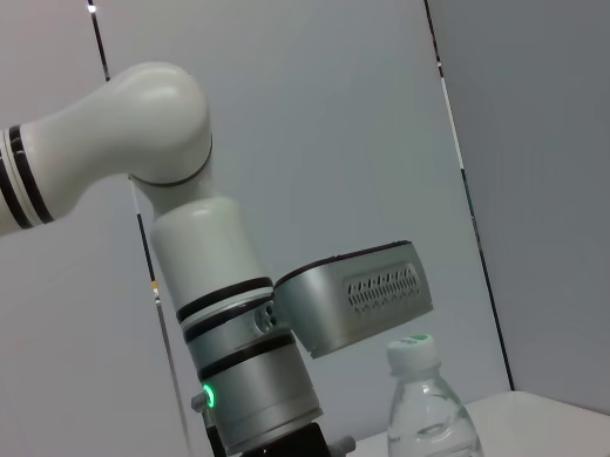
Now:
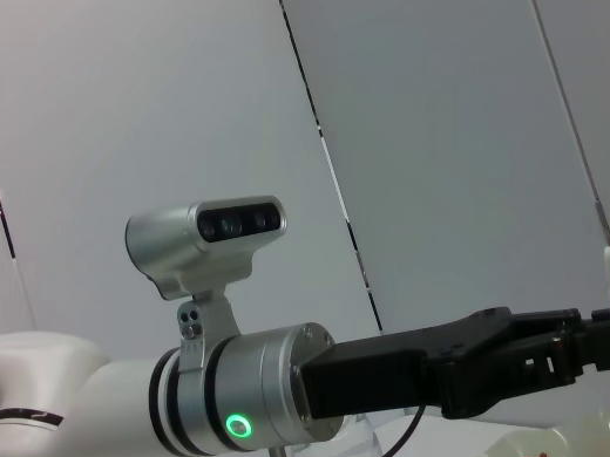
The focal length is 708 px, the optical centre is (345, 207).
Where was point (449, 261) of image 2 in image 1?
[574, 239]
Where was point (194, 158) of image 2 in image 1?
[311, 106]
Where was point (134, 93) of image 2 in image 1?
[256, 35]
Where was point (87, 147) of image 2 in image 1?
[207, 89]
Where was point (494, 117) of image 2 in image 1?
out of view
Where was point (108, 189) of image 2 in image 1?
[225, 133]
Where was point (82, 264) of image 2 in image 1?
hidden
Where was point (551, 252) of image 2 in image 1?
out of view
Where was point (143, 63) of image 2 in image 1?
[267, 4]
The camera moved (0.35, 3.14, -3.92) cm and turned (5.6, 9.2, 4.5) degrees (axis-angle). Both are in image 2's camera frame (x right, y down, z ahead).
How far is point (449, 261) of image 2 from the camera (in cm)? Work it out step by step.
Same point in image 1: (574, 239)
Lens distortion: small
With the camera's turn undone = (574, 239) rotated by (-5.6, -9.2, -4.5) degrees = (459, 293)
Shift in y = 293 - 261 = 32 px
Pixels from centre = 293 - 207 = 86 px
Depth = (focal length * move down - pixels from centre * move ahead) / shift = (708 * 3.14 - 86 * (-3.92)) / 32 = (2223.12 - (-337.12)) / 32 = 2560.24 / 32 = 80.0 cm
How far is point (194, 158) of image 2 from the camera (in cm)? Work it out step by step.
Same point in image 1: (311, 106)
Lens distortion: small
With the camera's turn undone = (311, 106) rotated by (-5.6, -9.2, -4.5) degrees = (191, 182)
Shift in y = 182 - 158 = 24 px
Pixels from centre = 182 - 207 = -25 px
Depth = (focal length * move down - pixels from centre * move ahead) / shift = (708 * 3.14 - (-25) * (-3.92)) / 24 = (2223.12 - 98) / 24 = 2125.12 / 24 = 88.5 cm
